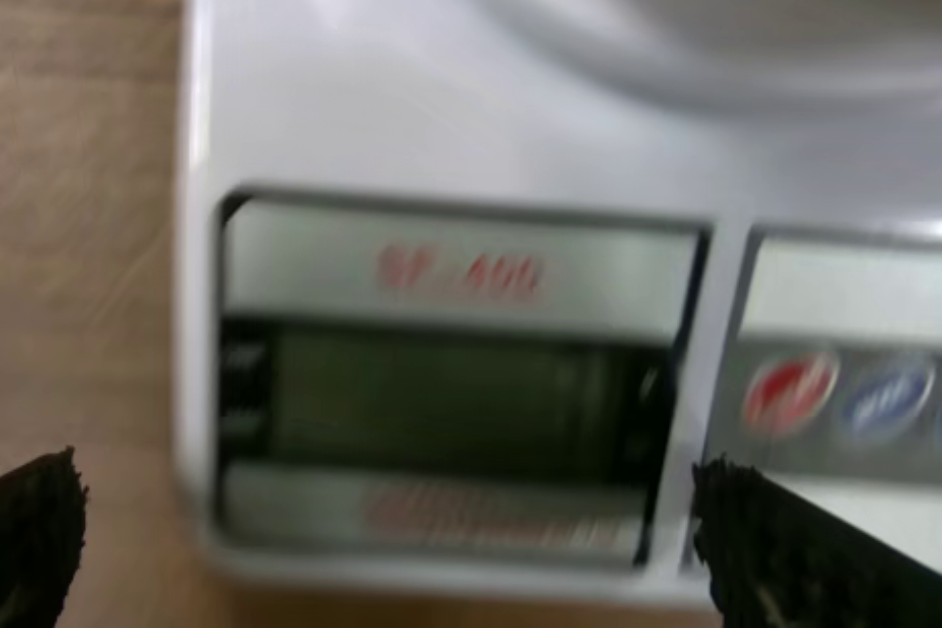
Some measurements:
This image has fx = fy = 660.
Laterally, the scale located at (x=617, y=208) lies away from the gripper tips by 3.0 cm right.
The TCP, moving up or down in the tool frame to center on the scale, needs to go 3.9 cm up.
